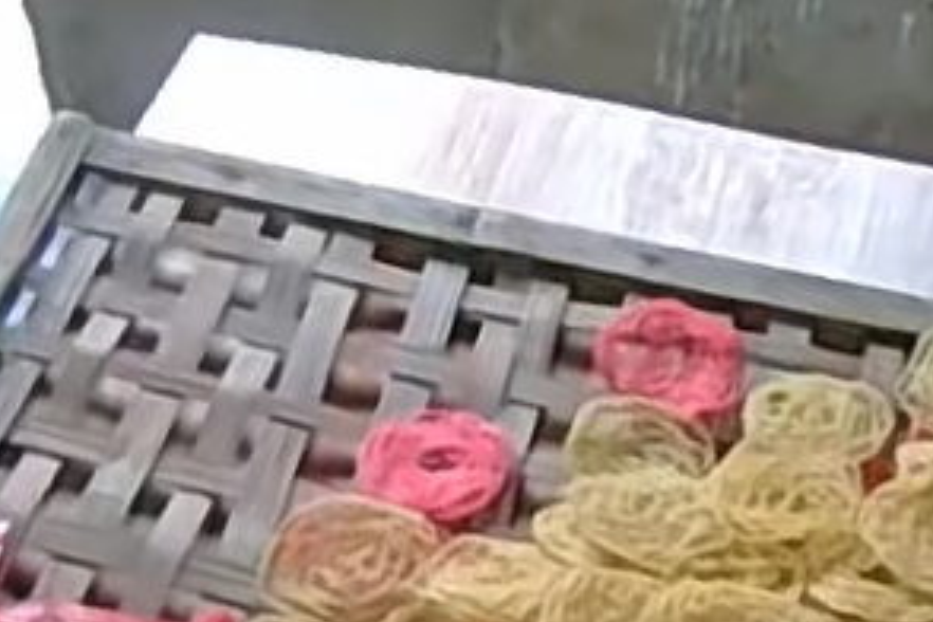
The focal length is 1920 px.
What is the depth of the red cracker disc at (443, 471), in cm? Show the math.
Opposite edges: (353, 471), (516, 471)
Actual span ~ 7.2 cm
Apparent span = 516 - 353 = 163 px
Depth = focal length * actual span / apparent span = 1920 * 7.2 / 163 = 84.8 cm
